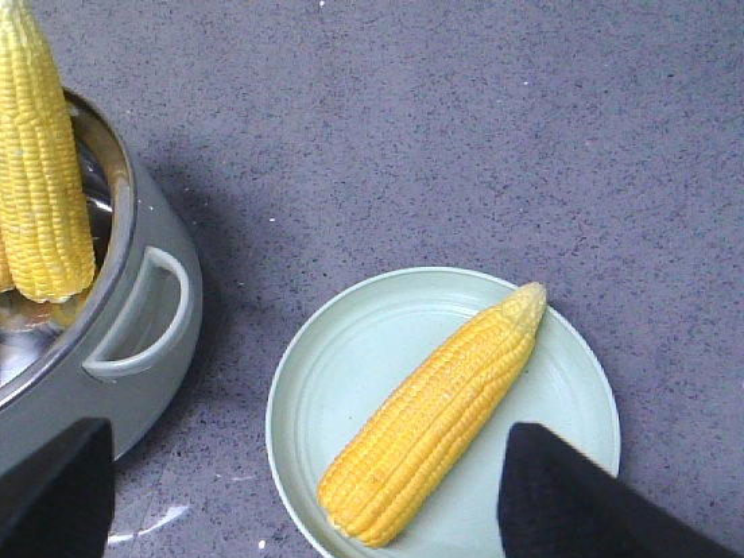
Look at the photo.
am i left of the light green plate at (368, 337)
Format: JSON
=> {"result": true}
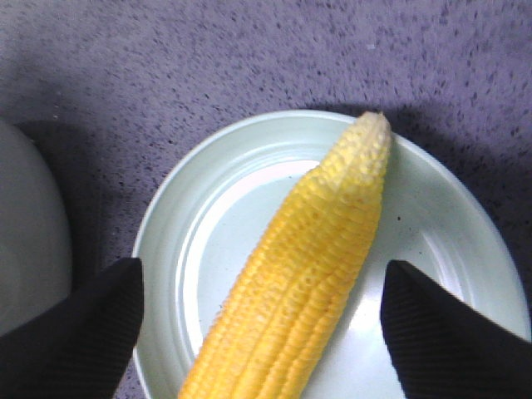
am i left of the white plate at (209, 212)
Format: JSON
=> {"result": false}
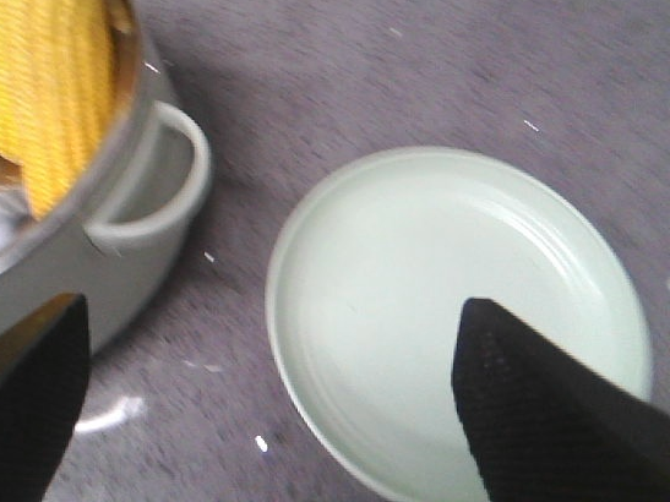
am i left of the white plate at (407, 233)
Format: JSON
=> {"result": true}
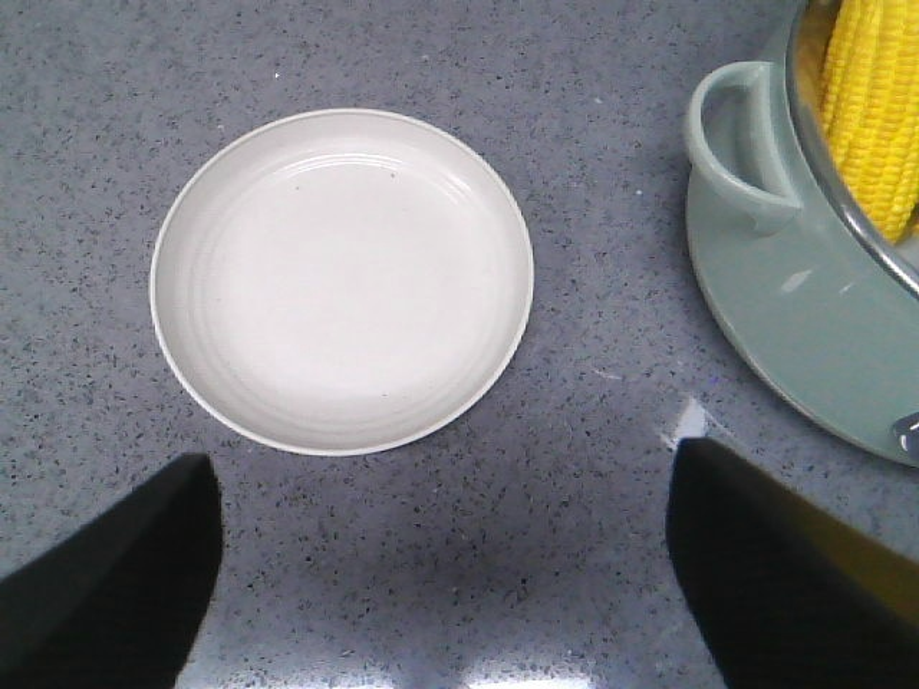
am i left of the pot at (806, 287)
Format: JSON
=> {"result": true}
